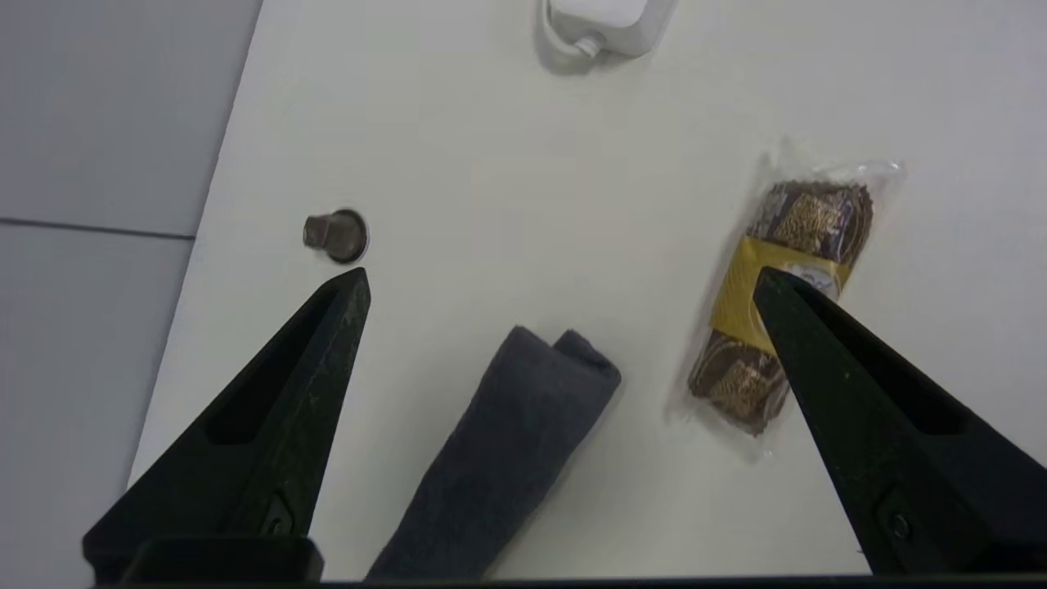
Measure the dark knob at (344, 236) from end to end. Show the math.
Physical span ≈ 3.8 cm
Edge pixels: (303, 236), (368, 236)
Span in pixels = 368 - 303 = 65 px
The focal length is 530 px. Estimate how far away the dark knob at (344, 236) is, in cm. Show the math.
Distance = focal length × physical span / span in pixels = 530 × 3.8 / 65 = 31.0 cm
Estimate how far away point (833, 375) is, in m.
0.092
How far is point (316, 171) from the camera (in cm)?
35.6
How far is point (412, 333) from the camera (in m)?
0.325
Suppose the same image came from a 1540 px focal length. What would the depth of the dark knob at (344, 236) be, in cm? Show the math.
Distance = focal length × physical span / span in pixels = 1540 × 3.8 / 65 = 90.0 cm
